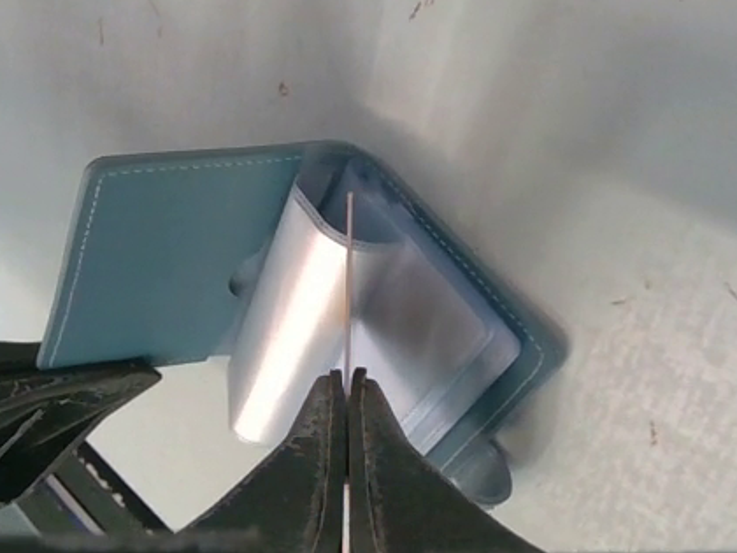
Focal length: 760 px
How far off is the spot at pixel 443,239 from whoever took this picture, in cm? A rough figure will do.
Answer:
The depth is 21 cm.
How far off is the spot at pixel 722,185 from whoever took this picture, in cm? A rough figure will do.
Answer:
The depth is 16 cm.
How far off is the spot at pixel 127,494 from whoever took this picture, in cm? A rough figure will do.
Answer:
The depth is 41 cm.
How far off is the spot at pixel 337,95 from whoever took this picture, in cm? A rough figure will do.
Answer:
The depth is 22 cm.
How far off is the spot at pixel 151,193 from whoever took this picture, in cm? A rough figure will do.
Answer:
The depth is 20 cm.
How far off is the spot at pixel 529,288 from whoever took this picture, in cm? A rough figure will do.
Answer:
The depth is 20 cm.
